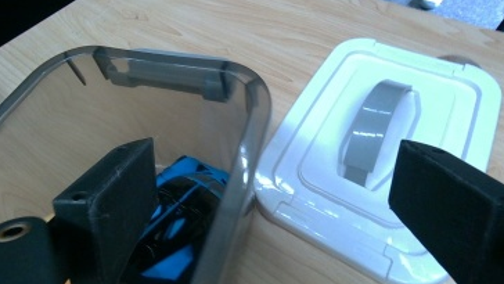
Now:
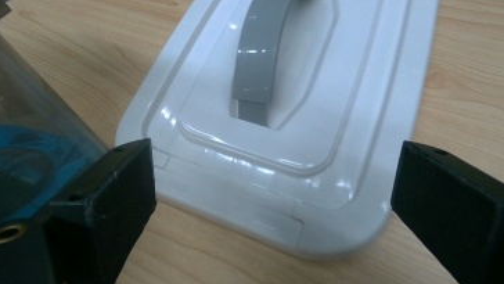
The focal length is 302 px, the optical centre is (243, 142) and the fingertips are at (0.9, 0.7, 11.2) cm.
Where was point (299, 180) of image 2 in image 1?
[389, 230]
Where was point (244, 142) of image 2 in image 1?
[347, 195]
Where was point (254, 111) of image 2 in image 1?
[357, 175]
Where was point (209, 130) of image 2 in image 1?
[322, 183]
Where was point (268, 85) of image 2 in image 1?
[373, 159]
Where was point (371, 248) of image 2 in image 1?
out of view
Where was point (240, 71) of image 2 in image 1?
[353, 146]
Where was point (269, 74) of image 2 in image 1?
[375, 151]
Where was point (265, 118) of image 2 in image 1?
[364, 181]
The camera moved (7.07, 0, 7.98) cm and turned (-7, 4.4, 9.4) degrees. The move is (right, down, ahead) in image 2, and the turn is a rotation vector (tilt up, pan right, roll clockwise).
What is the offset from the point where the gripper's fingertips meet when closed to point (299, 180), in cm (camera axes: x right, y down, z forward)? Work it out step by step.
In image 1: (389, 230)
Lens distortion: small
With the camera's turn undone = (389, 230) rotated by (7, -4.4, -9.4) degrees = (367, 168)
Parallax in x = 367 - 299 = 68 px
Pixels from centre = 367 - 243 = 124 px
Depth = (focal length * move right - pixels from centre * move ahead) / parallax = (302 * 7.07 - 124 * 7.98) / 68 = (2135.14 - 989.52) / 68 = 1145.62 / 68 = 16.8 cm
Right of the camera = (x - centre x) * depth / focal length = (299 - 243) * 16.8 / 302 = 3.1 cm
Down from the camera = (y - centre y) * depth / focal length = (180 - 142) * 16.8 / 302 = 2.1 cm
From the fingertips = (right, down, depth) - fingertips = (3.1, 2.1, 16.8) - (0.9, 0.7, 11.2) = (2.2, 1.4, 5.6) cm
Would the fingertips close on that exact spot? no
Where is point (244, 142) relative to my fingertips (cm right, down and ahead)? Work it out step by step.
In image 1: (347, 195)
Lens distortion: small
With the camera's turn undone = (347, 195) rotated by (7, -4.4, -9.4) degrees = (325, 142)
Parallax in x = 325 - 244 = 81 px
Pixels from centre = 325 - 243 = 82 px
Depth = (focal length * move right - pixels from centre * move ahead) / parallax = (302 * 7.07 - 82 * 7.98) / 81 = (2135.14 - 654.36) / 81 = 1480.78 / 81 = 18.3 cm
Right of the camera = (x - centre x) * depth / focal length = (244 - 243) * 18.3 / 302 = 0.1 cm
Down from the camera = (y - centre y) * depth / focal length = (142 - 142) * 18.3 / 302 = 0.0 cm
From the fingertips = (right, down, depth) - fingertips = (0.1, 0.0, 18.3) - (0.9, 0.7, 11.2) = (-0.8, -0.7, 7.1) cm
Would the fingertips close on that exact spot? no
